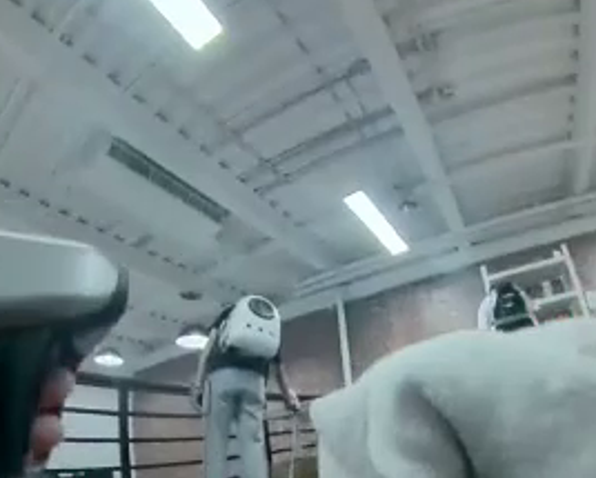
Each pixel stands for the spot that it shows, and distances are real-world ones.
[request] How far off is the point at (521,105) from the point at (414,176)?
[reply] 1.31 m
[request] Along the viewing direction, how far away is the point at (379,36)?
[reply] 2.07 m
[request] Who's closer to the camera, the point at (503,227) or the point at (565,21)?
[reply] The point at (565,21)
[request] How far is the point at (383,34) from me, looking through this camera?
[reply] 2.06 m
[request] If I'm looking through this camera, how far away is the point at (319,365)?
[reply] 4.54 m
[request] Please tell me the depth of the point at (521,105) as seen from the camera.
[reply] 2.63 m
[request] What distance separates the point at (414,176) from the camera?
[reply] 3.53 m
